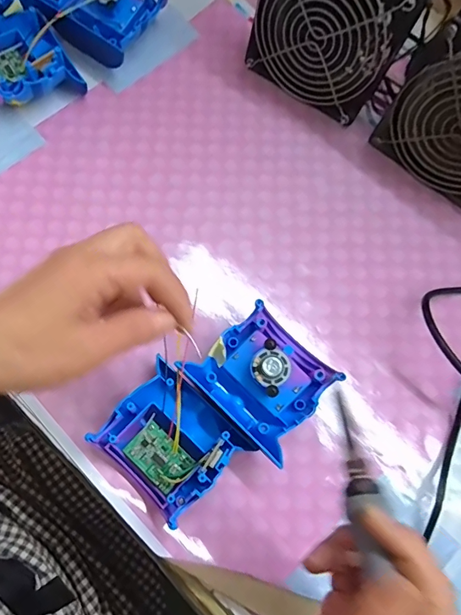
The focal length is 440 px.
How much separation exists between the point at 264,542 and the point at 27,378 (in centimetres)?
20.9

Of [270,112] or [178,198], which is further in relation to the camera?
[270,112]

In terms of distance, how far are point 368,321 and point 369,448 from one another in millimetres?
100

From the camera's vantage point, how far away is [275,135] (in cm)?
42.5

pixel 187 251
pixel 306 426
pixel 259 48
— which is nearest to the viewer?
pixel 306 426

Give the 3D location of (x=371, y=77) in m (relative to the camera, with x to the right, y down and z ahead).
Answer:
(0.111, -0.186, 0.395)

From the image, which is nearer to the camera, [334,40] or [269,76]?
[334,40]

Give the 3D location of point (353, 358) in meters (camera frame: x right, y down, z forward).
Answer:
(0.093, 0.042, 0.362)

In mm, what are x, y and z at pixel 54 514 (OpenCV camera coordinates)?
(-180, 212, 412)

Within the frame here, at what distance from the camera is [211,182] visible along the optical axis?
1.306 feet

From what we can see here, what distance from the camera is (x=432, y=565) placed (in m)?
0.199

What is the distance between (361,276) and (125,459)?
24.2 centimetres

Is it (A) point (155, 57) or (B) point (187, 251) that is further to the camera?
(A) point (155, 57)

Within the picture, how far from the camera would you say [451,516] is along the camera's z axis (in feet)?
1.090

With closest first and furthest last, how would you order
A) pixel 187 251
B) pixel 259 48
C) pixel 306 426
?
pixel 306 426
pixel 187 251
pixel 259 48

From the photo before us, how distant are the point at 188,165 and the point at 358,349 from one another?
214 mm

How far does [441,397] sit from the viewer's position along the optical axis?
36.3 cm

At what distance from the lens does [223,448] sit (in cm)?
29.0

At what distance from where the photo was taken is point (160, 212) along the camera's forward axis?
378 millimetres

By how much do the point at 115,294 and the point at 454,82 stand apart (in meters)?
0.300

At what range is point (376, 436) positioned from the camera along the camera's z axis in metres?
0.343

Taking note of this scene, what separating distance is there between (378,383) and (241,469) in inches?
4.99

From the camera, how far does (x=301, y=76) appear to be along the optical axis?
42.0cm
